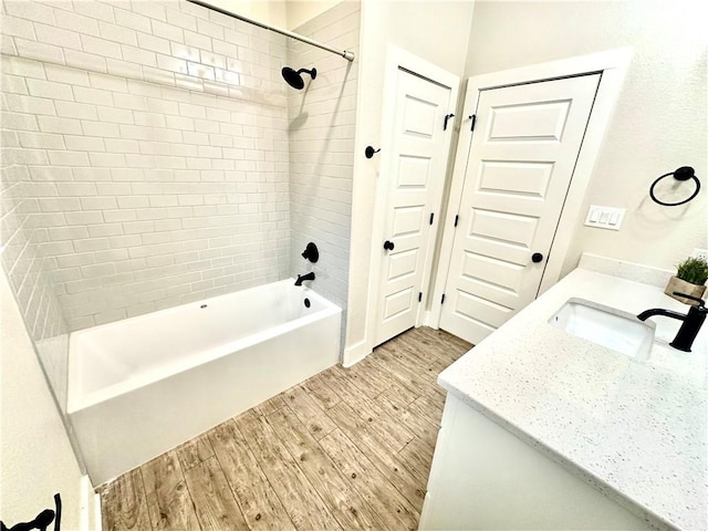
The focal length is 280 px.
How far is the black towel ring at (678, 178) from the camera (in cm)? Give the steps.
Opposite edges: (650, 199), (698, 178)
True size ~ 25.7 cm
Size in the image = sqrt((698 - 650)**2 + (199 - 178)**2) = 52 px
Depth = focal length * true size / size in the image = 280 * 25.7 / 52 = 138.4 cm
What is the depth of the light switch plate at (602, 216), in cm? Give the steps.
Opposite edges: (586, 215), (623, 219)
True size ~ 21.7 cm
Size in the image = sqrt((623 - 586)**2 + (219 - 215)**2) = 37 px
Depth = focal length * true size / size in the image = 280 * 21.7 / 37 = 164.2 cm
